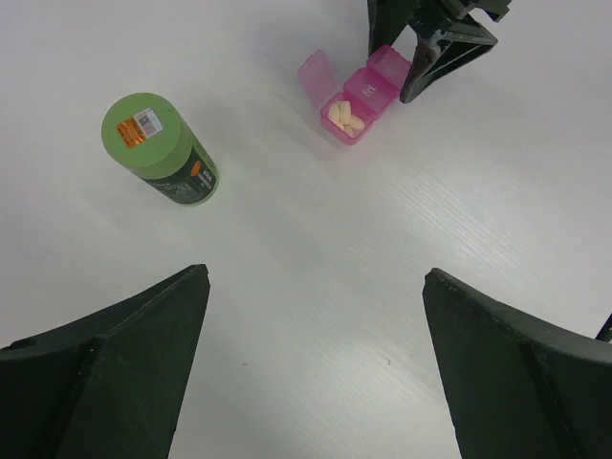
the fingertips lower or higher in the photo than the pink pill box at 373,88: lower
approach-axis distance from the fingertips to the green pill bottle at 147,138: 10.7 centimeters
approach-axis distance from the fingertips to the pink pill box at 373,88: 20.4 centimeters
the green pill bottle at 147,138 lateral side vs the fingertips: left
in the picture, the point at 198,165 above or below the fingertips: above
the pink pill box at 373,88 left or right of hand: right
